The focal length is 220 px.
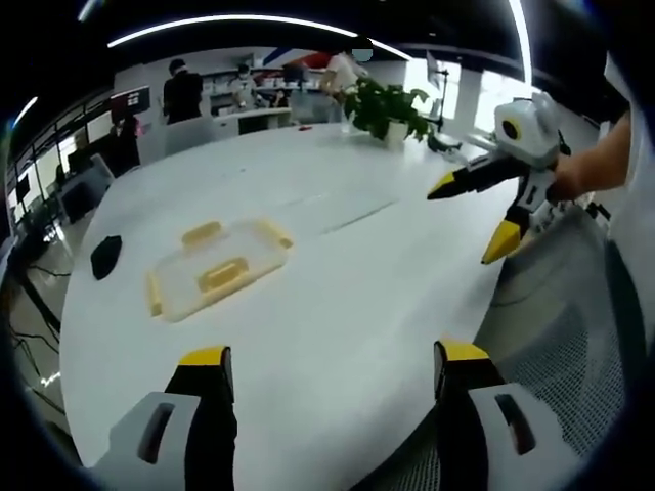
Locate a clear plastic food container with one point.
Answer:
(213,268)

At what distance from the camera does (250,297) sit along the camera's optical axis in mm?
221

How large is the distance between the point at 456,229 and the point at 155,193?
0.725 metres

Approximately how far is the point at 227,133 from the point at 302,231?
9.142 feet

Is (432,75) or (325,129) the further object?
(432,75)

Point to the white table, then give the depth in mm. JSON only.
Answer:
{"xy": [338, 297], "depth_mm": 229}

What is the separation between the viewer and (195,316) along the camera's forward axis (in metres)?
0.192

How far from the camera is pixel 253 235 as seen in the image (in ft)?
0.981

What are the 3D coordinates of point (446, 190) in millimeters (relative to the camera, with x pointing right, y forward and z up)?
(146, 245, 72)

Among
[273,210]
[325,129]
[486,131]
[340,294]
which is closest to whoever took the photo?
[340,294]

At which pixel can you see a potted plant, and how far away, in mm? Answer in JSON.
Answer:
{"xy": [389, 110], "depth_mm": 677}

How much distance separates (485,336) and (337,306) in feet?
0.576

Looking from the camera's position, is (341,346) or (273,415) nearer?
(273,415)

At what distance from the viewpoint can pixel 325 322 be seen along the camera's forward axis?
0.669 ft

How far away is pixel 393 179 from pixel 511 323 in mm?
421

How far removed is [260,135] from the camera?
938mm

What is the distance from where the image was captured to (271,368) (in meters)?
0.162

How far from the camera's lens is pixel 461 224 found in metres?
0.365

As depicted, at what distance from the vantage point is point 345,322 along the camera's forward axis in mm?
205

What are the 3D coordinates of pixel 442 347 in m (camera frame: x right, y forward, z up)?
(0.055, 0.090, -0.050)
